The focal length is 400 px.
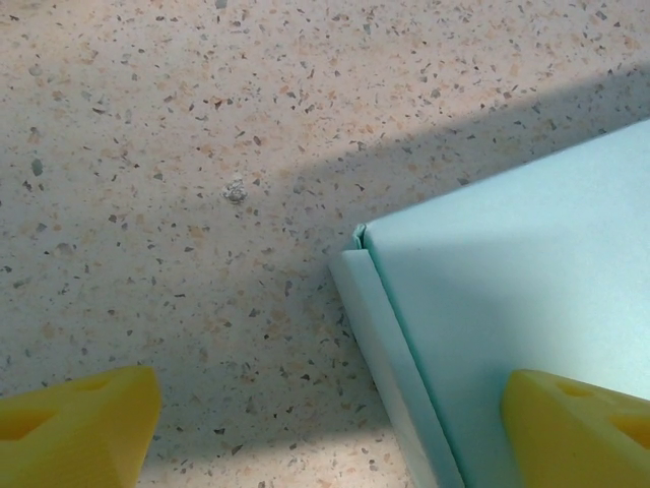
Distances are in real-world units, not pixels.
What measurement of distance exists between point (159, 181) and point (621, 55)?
18.8 centimetres

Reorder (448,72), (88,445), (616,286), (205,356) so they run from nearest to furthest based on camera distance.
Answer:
(88,445) → (616,286) → (205,356) → (448,72)

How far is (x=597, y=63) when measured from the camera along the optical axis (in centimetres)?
15.9

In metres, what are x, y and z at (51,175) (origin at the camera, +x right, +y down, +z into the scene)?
(-0.089, -0.022, 0.127)

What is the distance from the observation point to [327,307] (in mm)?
132

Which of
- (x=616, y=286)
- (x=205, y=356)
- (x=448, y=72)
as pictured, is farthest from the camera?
(x=448, y=72)

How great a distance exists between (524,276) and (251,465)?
98 millimetres

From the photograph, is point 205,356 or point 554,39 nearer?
point 205,356

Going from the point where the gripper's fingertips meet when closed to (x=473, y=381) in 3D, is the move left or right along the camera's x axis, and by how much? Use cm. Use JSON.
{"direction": "right", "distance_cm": 3.5}

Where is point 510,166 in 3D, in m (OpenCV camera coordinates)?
(0.069, -0.029, 0.147)

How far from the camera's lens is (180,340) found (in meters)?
0.125

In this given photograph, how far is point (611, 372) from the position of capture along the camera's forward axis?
0.100 m

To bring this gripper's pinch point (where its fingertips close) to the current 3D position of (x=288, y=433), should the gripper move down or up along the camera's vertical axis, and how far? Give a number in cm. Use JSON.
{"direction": "down", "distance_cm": 2.6}

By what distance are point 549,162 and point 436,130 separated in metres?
0.047

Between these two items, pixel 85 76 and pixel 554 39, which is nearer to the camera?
pixel 85 76

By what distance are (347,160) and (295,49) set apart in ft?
0.150

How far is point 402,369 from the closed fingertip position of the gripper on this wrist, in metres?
0.018

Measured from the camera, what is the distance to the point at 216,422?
0.122m

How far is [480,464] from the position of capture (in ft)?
0.305

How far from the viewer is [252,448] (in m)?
0.122

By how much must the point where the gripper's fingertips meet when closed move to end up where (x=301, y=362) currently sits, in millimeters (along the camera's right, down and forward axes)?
(-9, 4, 35)

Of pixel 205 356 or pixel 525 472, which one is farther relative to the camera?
pixel 205 356

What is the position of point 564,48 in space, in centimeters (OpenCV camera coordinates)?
(9.7, -7.9, 15.8)

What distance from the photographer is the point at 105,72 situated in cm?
13.4

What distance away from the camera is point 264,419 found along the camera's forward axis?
0.408 feet

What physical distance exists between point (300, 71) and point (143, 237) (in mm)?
80

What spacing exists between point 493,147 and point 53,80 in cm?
15.7
